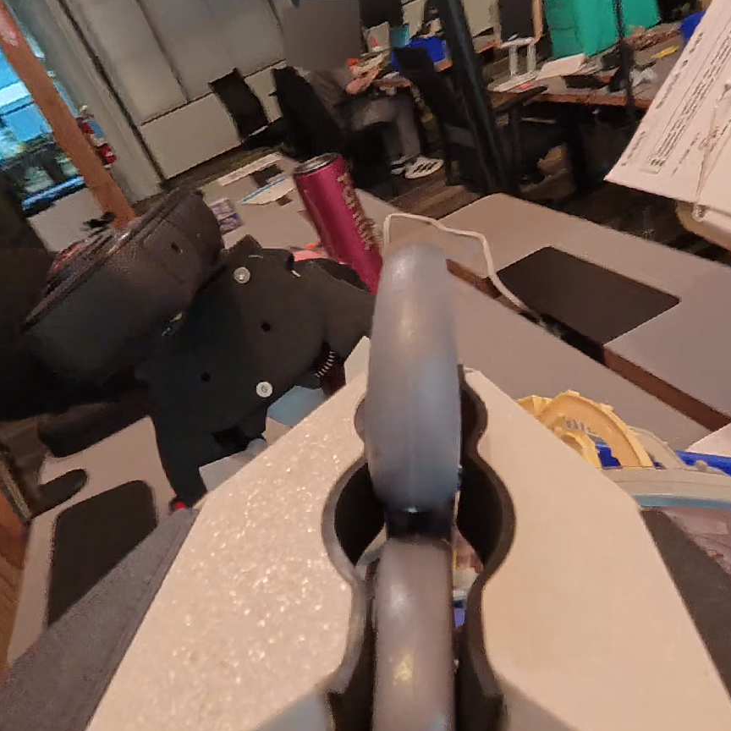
### How far does the camera sit from pixel x=572, y=336 (cm)? Round it.
70 cm.

### Which has the lower depth value, pixel x=532, y=60 or pixel x=536, y=431?
Pixel x=536, y=431.

### Which sits further from the lens, pixel x=90, y=479 or pixel x=651, y=72?
Pixel x=651, y=72.

### how far pixel x=354, y=347 from pixel x=532, y=60
Answer in cm. Round it.
341 cm.

